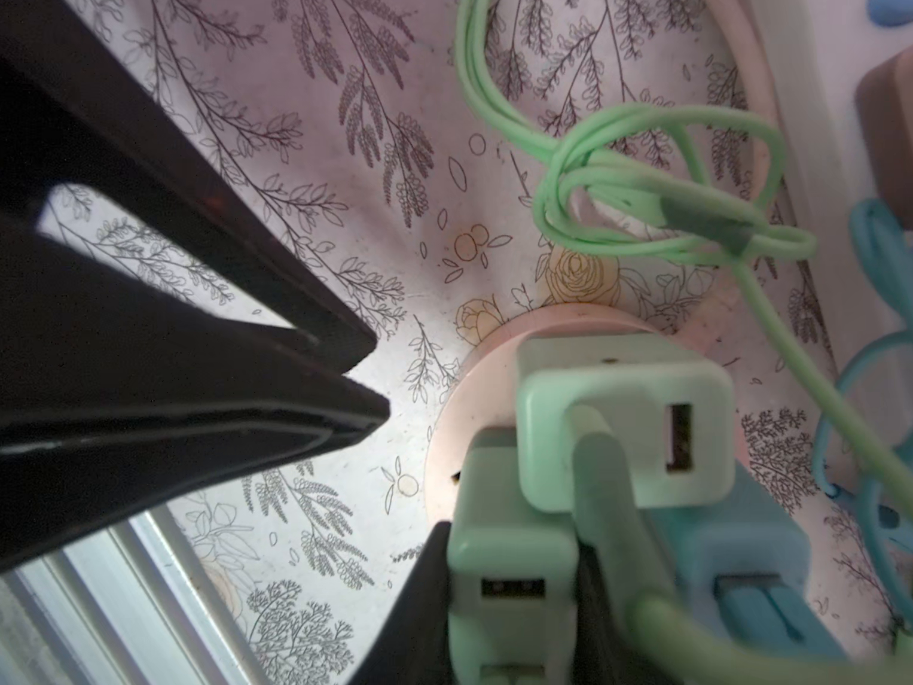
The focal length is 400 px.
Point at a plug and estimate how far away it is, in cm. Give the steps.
Pixel: (674, 409)
Edge pixels: (517, 426), (733, 417)
Apparent span = sqrt((733 - 517)^2 + (426 - 417)^2) = 216 px
Actual span: about 4.0 cm
Distance = focal length * actual span / apparent span = 400 * 4.0 / 216 = 7.4 cm
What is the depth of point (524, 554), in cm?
7.4
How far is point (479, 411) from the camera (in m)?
0.116
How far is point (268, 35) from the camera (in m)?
0.131
